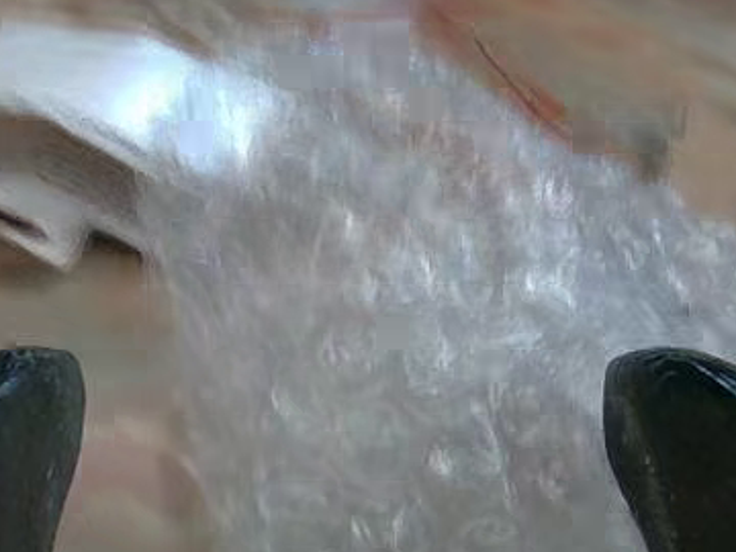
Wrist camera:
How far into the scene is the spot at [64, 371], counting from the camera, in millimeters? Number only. 94
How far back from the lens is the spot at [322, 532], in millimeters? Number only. 146
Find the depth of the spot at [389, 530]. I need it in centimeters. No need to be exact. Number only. 14
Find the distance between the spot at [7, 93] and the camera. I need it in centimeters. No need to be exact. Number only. 21
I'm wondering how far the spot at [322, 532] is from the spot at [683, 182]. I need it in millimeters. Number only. 154
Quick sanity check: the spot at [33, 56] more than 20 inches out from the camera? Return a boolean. false
